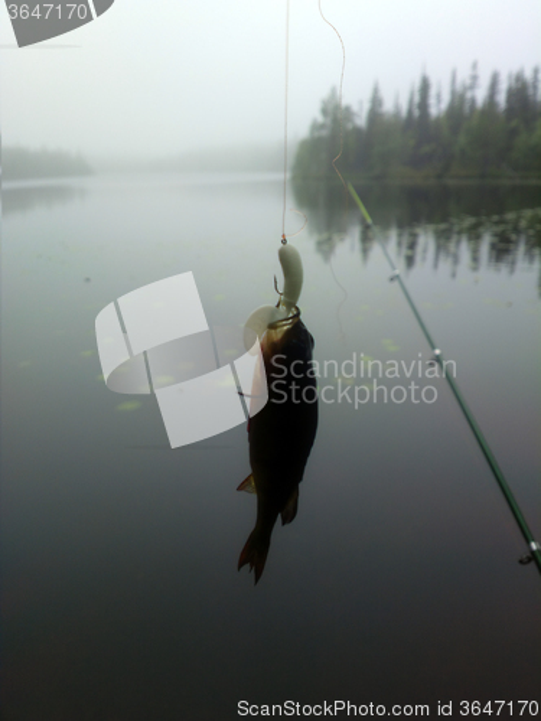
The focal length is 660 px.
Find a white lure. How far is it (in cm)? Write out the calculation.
Pixel: (286, 297)
Opposite edges: (248, 349), (299, 254)
Span in the image = sqrt((299 - 248)**2 + (349 - 254)**2) = 108 px
Actual span ~ 6.5 cm
Distance from the camera = focal length * actual span / span in the image = 660 * 6.5 / 108 = 39.7 cm
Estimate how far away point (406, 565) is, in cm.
49.4
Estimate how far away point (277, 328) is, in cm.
39.6
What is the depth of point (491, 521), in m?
0.541
